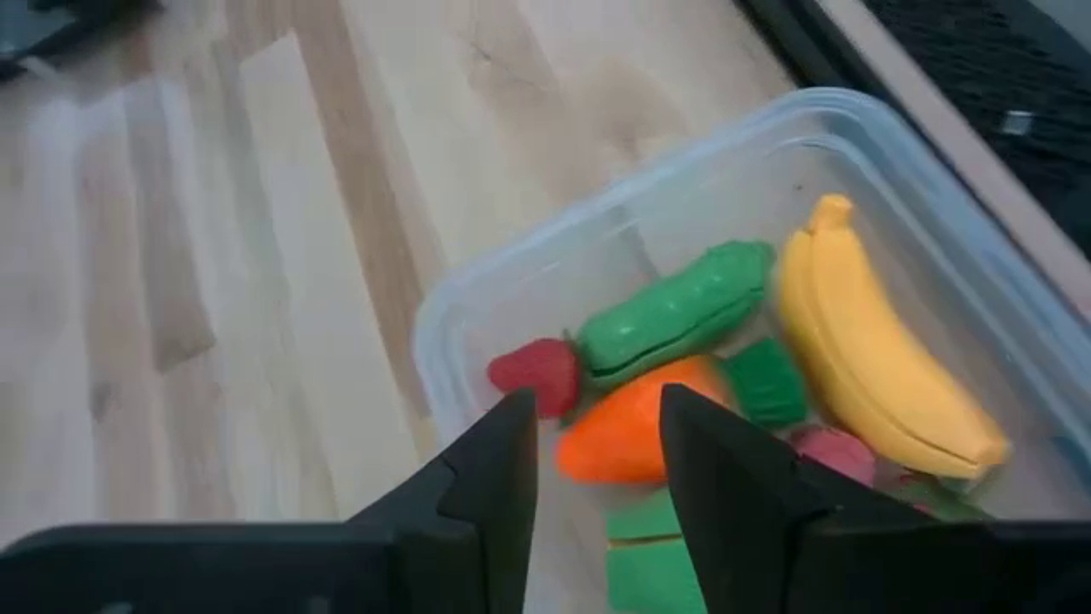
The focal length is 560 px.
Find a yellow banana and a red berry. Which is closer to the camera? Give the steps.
Yellow banana: pixel (870, 348), depth: about 18.1 cm
Red berry: pixel (532, 370), depth: about 20.7 cm
Comparison: 18.1 < 20.7
Closer: yellow banana
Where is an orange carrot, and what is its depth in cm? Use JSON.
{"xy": [623, 434], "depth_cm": 19.6}
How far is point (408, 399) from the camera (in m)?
0.258
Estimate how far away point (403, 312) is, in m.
0.272
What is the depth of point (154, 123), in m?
0.359
